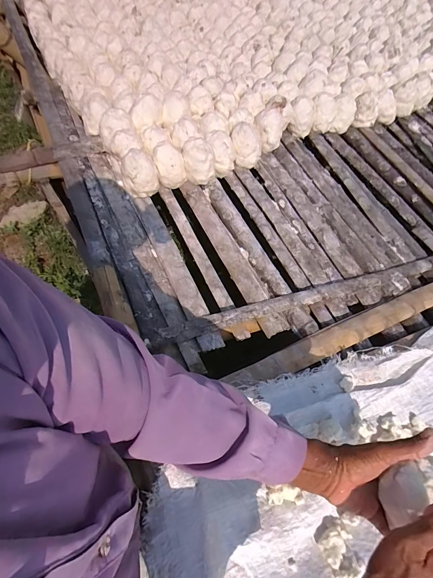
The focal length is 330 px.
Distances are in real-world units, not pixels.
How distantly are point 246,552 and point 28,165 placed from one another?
891 mm

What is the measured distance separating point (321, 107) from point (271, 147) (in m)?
0.213

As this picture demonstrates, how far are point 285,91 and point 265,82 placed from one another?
0.242ft

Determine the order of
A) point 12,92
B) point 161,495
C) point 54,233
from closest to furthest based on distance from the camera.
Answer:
point 161,495
point 54,233
point 12,92

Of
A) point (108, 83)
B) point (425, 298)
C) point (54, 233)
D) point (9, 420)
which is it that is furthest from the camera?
point (54, 233)

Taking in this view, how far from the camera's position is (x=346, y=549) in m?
0.481

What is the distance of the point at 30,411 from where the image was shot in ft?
0.592

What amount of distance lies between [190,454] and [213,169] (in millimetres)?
677

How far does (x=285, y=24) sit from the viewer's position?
49.61 inches

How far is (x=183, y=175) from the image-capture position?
810 millimetres

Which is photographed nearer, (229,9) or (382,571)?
(382,571)

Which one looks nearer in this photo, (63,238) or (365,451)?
(365,451)

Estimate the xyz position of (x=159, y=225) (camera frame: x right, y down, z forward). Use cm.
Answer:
(-13.2, -14.8, 75.3)

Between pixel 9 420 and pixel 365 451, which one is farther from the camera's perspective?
pixel 365 451

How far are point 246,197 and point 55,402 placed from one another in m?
0.751

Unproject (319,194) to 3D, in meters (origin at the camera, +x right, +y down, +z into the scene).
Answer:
(0.282, -0.258, 0.895)

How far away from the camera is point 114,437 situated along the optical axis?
289 mm

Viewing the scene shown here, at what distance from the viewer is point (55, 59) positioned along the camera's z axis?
37.57 inches

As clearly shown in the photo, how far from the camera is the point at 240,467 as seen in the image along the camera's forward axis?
1.140ft

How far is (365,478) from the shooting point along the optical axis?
1.199 feet

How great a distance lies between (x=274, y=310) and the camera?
67.8 centimetres

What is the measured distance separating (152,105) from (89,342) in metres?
0.783

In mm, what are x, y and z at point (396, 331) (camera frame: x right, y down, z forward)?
(386, 91, 705)
